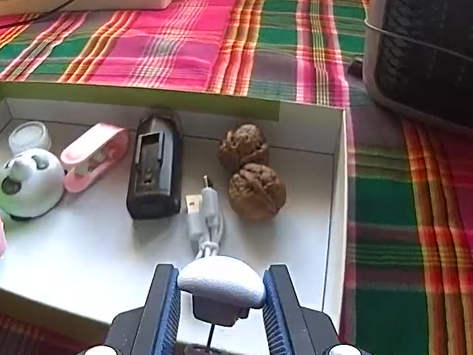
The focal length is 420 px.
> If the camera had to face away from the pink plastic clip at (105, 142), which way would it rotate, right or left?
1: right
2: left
1
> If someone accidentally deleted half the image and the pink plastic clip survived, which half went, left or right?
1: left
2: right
2
